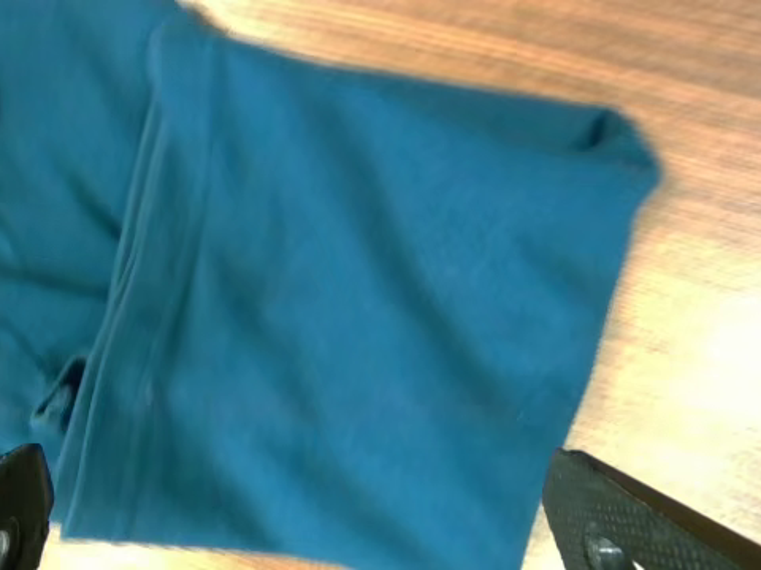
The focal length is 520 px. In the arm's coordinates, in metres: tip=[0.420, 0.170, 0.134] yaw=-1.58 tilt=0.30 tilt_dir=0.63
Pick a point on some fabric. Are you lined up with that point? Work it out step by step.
Fabric: at (221, 263)
Going straight down, the gripper lands at: (362, 322)
Error right in the image ≈ -0.058 m
Error up in the image ≈ 0.020 m
Image right, in the arm's axes = (cos(yaw), sin(yaw)) = (cos(-1.58), sin(-1.58)) = (-0.009, -1.000)
Image up, in the arm's axes = (-sin(yaw), cos(yaw)) = (1.000, -0.009)
Move = error right · image right + error up · image up = -0.058 · (-0.009, -1.000) + 0.020 · (1.000, -0.009) = (0.021, 0.058) m
Goal = tip + move = (0.420, 0.170) + (0.021, 0.058) = (0.441, 0.228) m
Length of the move = √(0.021² + 0.058²) = 0.062 m
Lined up (within 0.02 m)? 0.062 ≥ 0.02, so no
